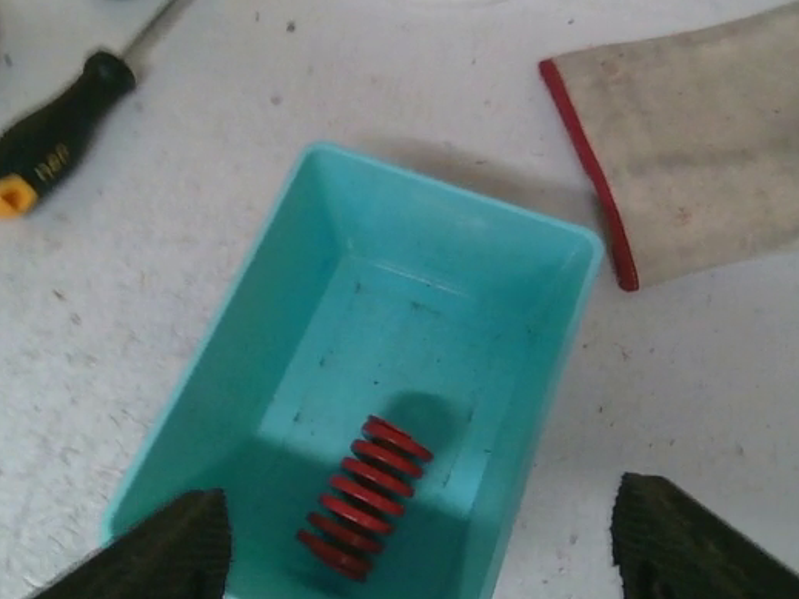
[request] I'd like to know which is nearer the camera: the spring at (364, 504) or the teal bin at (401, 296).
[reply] The spring is closer to the camera.
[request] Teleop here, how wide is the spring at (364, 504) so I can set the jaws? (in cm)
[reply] About 2.7 cm across.
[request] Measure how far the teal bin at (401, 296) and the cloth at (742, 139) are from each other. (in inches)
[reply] I get 6.8 in.
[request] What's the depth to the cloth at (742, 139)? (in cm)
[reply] It's about 27.1 cm away.
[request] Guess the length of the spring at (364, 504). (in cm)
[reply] My estimate is 4.9 cm.
